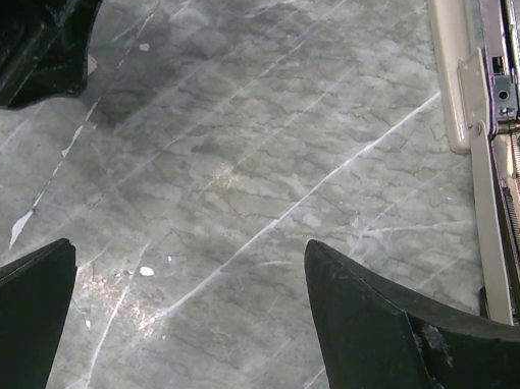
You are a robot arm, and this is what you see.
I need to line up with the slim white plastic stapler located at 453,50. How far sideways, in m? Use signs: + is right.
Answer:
0.143
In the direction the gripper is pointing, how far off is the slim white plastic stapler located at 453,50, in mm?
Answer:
125
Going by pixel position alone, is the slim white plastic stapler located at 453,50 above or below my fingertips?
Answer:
above
